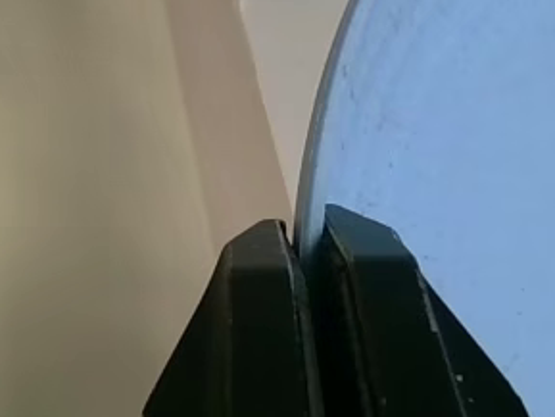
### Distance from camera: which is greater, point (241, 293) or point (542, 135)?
From the camera's viewpoint, the farther of point (241, 293) and point (542, 135) is point (542, 135).

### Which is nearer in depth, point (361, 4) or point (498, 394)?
For point (361, 4) versus point (498, 394), closer to the camera is point (498, 394).

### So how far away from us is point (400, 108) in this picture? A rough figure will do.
The range from the camera to point (400, 108) is 12 centimetres.

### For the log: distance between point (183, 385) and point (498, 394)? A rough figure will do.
Measured point to point, point (183, 385) and point (498, 394) are 3 centimetres apart.

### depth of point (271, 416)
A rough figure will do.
Measured from the camera, point (271, 416) is 6 centimetres away.

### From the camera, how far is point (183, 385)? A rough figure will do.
In camera coordinates, point (183, 385) has a depth of 7 centimetres.

